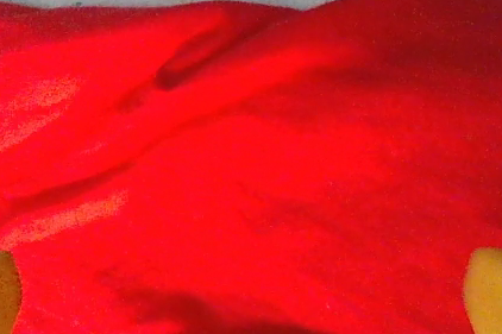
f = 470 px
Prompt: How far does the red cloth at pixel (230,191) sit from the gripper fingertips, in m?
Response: About 0.065 meters straight-line.

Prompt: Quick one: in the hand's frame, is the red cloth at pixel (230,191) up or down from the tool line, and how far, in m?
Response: It's 0.026 meters down.

